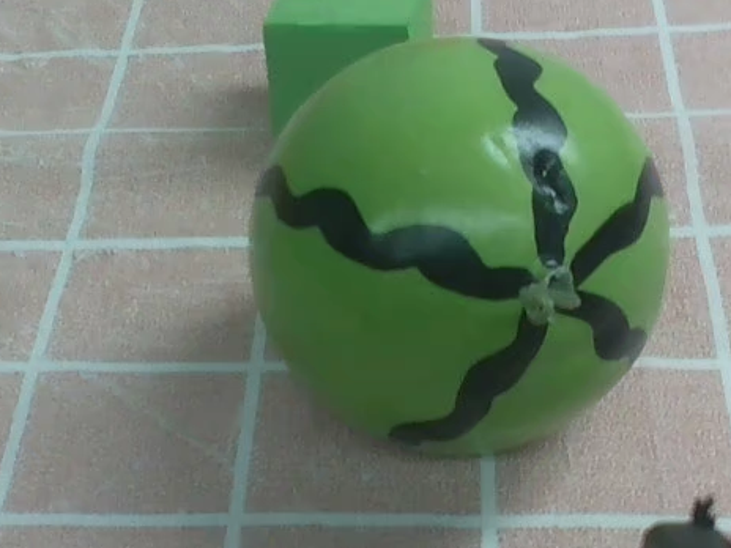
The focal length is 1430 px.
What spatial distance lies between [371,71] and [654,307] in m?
0.065

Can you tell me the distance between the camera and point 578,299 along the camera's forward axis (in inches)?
9.39

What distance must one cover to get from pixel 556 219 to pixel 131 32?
0.663 ft

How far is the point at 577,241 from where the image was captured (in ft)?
0.778

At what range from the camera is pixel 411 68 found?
0.816 feet

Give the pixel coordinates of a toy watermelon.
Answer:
(459,248)

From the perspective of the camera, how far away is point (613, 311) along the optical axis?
0.244 m

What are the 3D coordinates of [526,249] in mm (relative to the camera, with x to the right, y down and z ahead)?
(26, -4, 235)

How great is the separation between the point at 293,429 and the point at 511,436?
51mm

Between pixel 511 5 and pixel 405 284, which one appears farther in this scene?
pixel 511 5

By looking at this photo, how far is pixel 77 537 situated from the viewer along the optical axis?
276mm

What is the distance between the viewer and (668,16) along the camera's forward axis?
1.280ft

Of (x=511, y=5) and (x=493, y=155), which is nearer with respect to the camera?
(x=493, y=155)

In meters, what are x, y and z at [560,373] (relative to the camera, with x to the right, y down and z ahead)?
(0.033, 0.017, 0.245)

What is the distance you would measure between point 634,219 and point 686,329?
6.8 cm

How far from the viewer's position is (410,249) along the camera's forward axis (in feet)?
0.775

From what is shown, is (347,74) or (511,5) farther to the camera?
(511,5)

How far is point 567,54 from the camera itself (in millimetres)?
381
